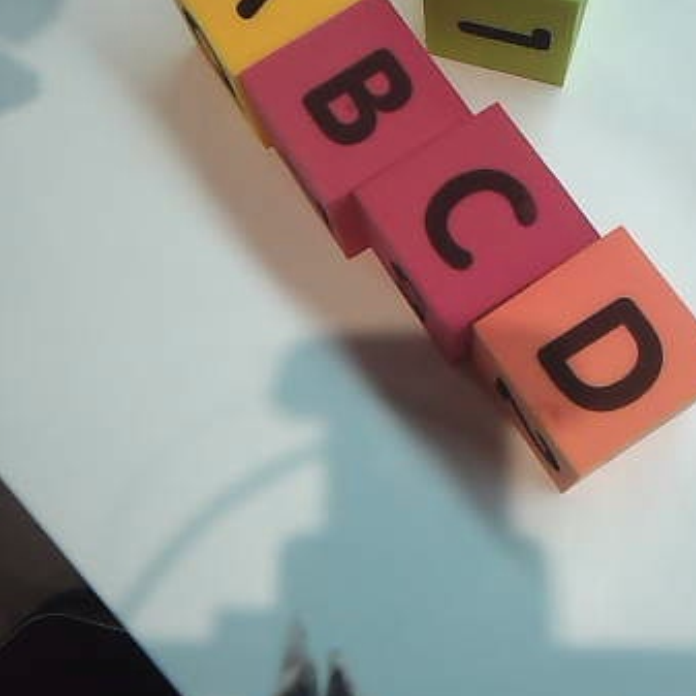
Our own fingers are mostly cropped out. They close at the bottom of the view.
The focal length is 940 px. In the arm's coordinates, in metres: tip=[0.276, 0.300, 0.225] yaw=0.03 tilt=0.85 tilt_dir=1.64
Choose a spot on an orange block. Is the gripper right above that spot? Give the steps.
Orange block: pixel (593, 358)
Where the gripper would land: (414, 640)
Error right in the image ≈ 0.049 m
Error up in the image ≈ 0.074 m
Image right, in the arm's axes = (cos(yaw), sin(yaw)) = (cos(0.03), sin(0.03)) = (1.000, 0.030)
Image up, in the arm's axes = (-sin(yaw), cos(yaw)) = (-0.030, 1.000)
Move = error right × image right + error up × image up = 0.049 × (1.000, 0.030) + 0.074 × (-0.030, 1.000) = (0.047, 0.075) m
Target = tip + move = (0.276, 0.300) + (0.047, 0.075) = (0.323, 0.375) m
Distance to move = √(0.047² + 0.075²) = 0.089 m
Lined up (within 0.02 m)? 0.089 ≥ 0.02, so no
